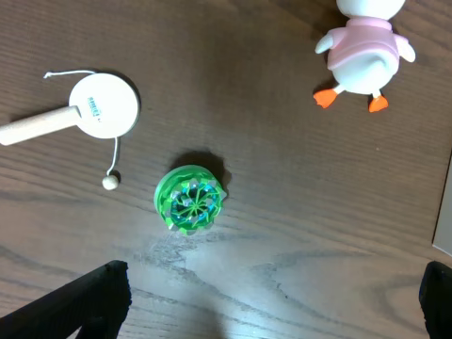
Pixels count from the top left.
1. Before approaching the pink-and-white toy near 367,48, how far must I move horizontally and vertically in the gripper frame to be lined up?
Right 7.0 cm; up 5.4 cm
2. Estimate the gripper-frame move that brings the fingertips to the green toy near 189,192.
Left 6.1 cm; down 4.4 cm; forward 12.7 cm
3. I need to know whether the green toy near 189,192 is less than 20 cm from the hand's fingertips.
Yep
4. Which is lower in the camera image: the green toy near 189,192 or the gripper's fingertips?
The gripper's fingertips
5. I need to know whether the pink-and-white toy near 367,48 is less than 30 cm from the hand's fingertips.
Yep
